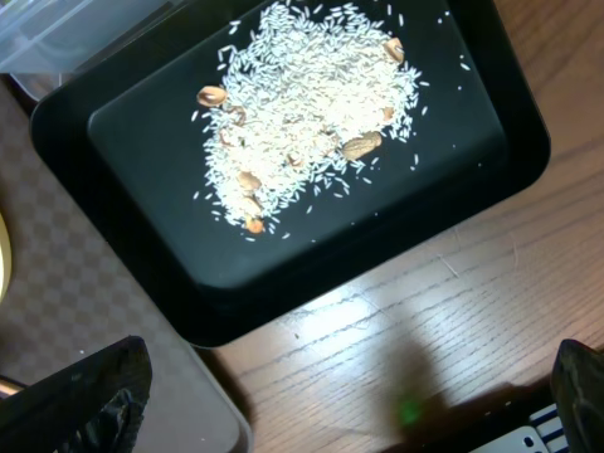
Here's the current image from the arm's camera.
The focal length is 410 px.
Am I to the right of the black tray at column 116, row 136, meaning I should slide left? Return a boolean.

True

Robot self-check: advance 10 cm in gripper direction; still short of the black tray? Return a boolean.

True

For the tool to point directly at the black tray, does it move up or down in the camera picture?

Up

